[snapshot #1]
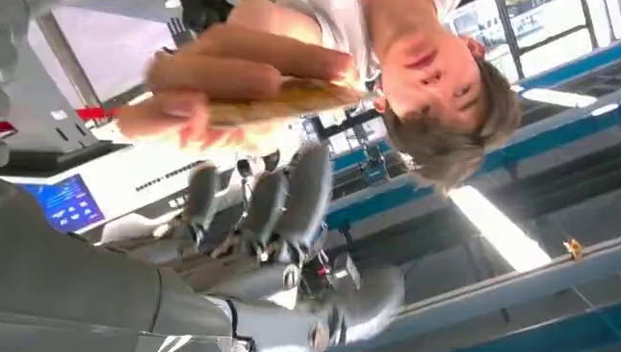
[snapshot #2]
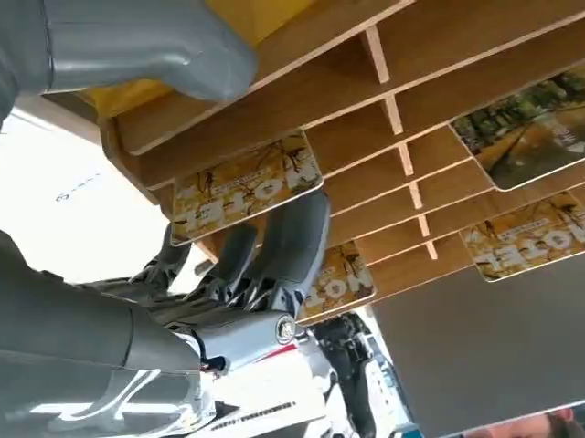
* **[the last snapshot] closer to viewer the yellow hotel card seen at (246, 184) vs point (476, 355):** yellow hotel card seen at (246, 184)
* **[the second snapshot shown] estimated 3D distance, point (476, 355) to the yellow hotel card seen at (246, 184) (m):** 0.26
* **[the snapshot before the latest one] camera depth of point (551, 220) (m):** 3.13
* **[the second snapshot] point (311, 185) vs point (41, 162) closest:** point (311, 185)
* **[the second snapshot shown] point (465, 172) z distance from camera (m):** 0.20
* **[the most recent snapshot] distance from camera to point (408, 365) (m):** 0.33
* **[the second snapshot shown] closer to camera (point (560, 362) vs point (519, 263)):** point (519, 263)
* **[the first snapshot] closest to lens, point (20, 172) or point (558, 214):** point (20, 172)
